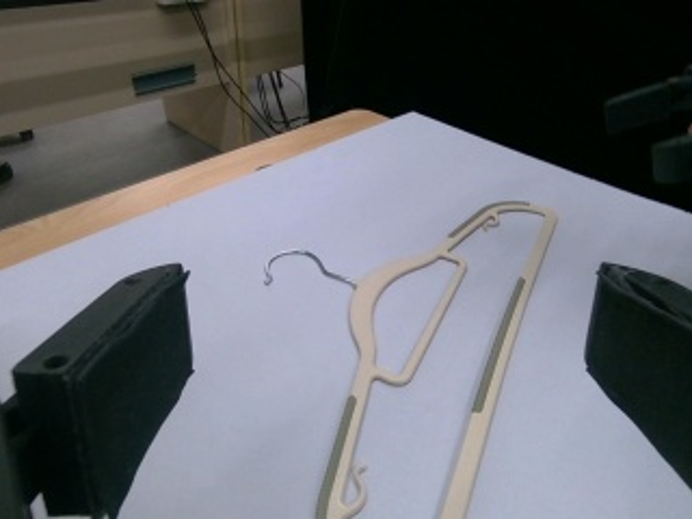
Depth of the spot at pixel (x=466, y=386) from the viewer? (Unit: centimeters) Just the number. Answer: 31.2
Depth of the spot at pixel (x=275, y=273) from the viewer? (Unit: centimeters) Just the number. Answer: 39.2
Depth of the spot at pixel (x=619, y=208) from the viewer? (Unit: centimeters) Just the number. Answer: 50.2
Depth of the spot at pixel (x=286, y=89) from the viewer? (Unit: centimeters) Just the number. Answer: 211.6
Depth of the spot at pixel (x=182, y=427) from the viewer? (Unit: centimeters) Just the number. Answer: 27.7
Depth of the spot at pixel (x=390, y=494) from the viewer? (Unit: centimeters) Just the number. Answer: 25.3
